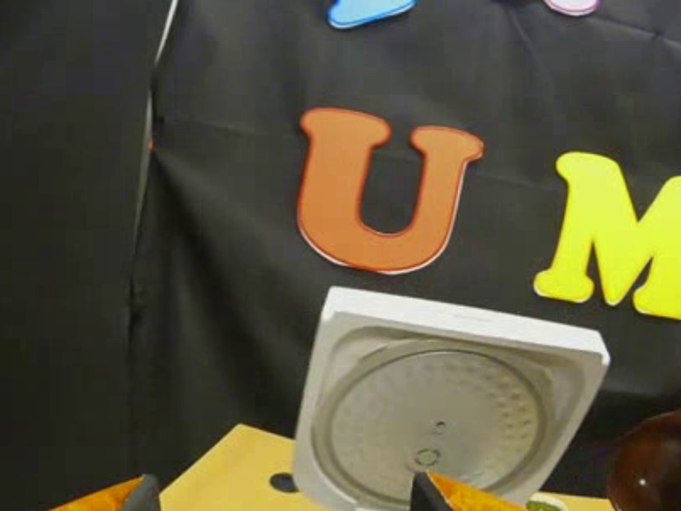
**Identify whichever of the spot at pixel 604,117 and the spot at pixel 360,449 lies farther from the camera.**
the spot at pixel 604,117

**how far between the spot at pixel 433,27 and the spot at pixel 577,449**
approx. 0.912 metres

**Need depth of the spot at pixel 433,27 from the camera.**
approx. 0.898 metres

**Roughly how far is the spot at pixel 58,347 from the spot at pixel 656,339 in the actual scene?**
approx. 1.051 metres

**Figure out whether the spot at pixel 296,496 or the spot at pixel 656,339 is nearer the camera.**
the spot at pixel 296,496

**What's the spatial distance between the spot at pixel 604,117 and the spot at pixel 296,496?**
approx. 0.860 metres

